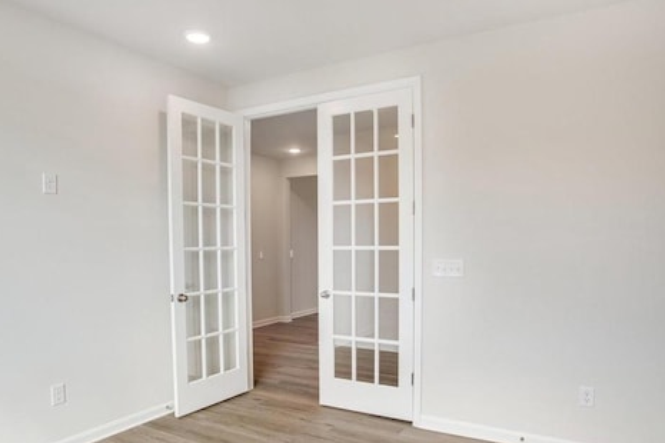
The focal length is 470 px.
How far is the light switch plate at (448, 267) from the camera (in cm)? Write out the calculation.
Edges: (431, 267), (464, 268)
True size ≈ 22.1 cm
Apparent size = √((464 - 431)² + (268 - 267)²) = 33 px
Depth = focal length × true size / apparent size = 470 × 22.1 / 33 = 314.8 cm
